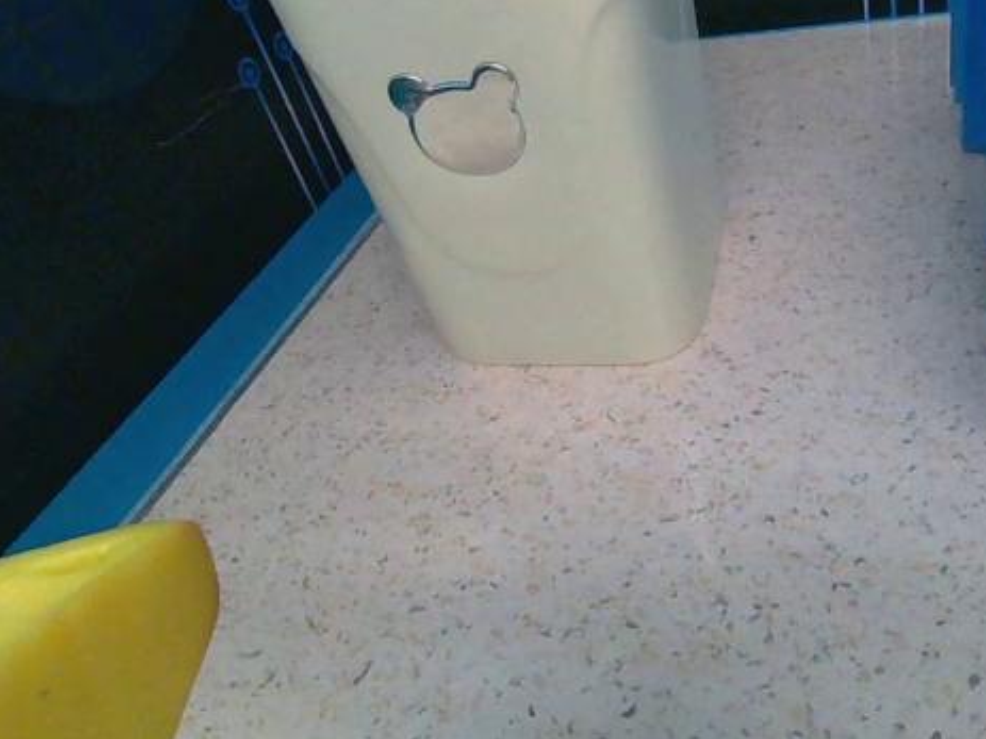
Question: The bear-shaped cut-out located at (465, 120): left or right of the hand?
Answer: Left.

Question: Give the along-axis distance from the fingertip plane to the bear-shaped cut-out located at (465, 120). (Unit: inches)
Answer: ~8.0 in.

